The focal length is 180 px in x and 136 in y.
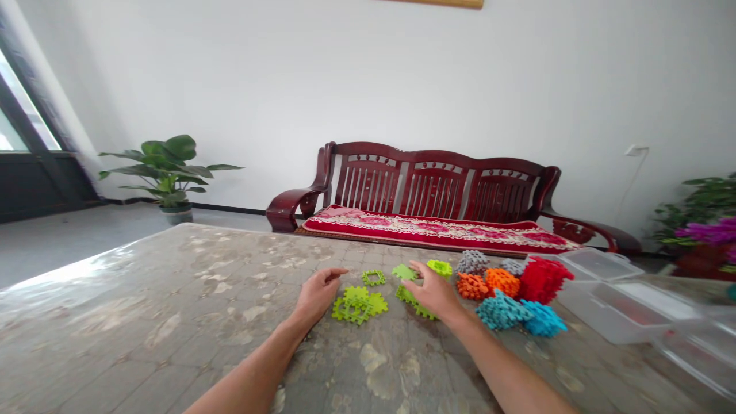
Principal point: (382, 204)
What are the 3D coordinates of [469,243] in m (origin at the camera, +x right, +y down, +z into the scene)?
(0.451, 0.271, 0.938)

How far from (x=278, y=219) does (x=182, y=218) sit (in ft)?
4.34

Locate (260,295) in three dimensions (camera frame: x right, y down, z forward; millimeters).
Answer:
(-251, 248, 372)

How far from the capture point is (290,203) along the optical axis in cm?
87.4

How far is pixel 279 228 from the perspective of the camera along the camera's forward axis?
2.882 ft

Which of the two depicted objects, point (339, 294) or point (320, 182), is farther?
point (320, 182)

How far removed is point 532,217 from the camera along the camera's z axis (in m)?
1.38

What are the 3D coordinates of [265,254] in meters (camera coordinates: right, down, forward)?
(-0.327, 0.185, 0.507)

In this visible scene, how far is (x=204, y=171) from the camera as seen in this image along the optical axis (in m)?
1.22

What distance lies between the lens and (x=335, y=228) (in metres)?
0.94

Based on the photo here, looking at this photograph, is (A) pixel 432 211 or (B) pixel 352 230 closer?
(B) pixel 352 230

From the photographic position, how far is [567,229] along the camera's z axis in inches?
46.07

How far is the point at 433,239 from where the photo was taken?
3.054 ft

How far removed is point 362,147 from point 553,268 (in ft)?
4.10

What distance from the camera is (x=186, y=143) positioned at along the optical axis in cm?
122.4

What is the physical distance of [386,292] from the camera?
41.3 centimetres

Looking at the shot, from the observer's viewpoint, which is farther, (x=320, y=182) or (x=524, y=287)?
(x=320, y=182)

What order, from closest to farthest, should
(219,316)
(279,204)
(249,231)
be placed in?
(219,316) → (249,231) → (279,204)

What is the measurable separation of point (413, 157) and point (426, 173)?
18.8 cm

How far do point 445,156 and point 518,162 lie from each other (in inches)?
21.91

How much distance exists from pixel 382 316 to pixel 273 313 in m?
0.20

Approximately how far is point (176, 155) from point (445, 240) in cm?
198.0

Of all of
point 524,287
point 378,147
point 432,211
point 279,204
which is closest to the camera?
point 524,287
